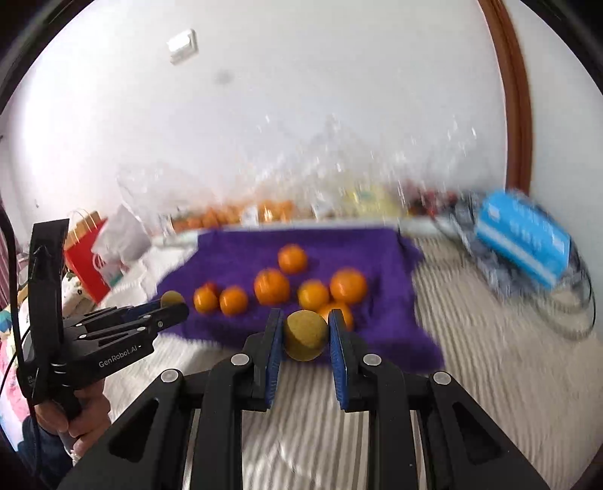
The orange located at <312, 293> — how wide is it in reality? [centimetres] Leave out the unit.
3.4
camera to the purple towel located at <227, 259> distance pls
[centimetres] Leave out the unit.
38.4
